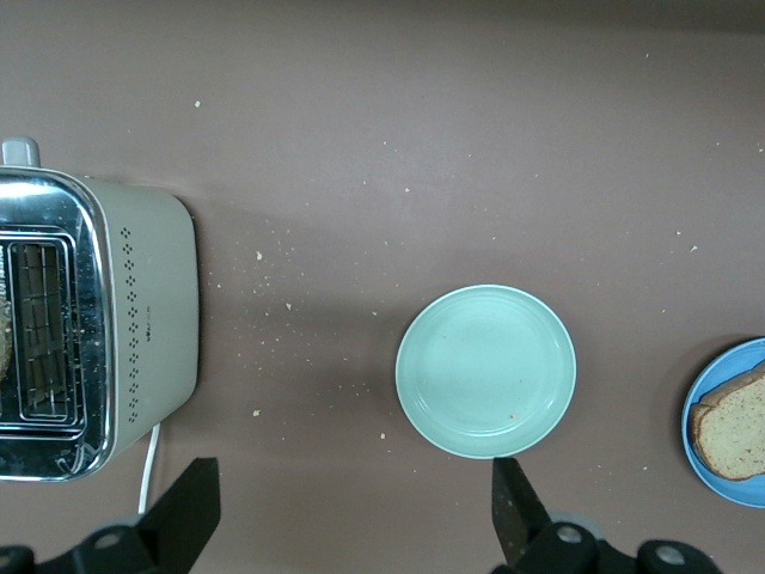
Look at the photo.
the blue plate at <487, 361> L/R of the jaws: right
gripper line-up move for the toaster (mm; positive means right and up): (-206, 54)
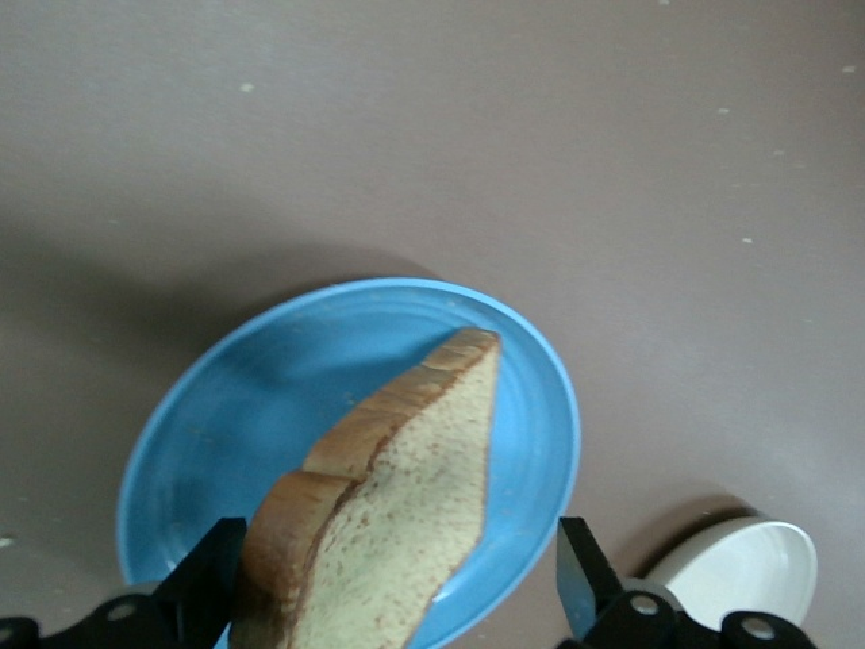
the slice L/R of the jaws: left
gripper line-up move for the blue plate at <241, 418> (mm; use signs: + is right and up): (-68, 23)
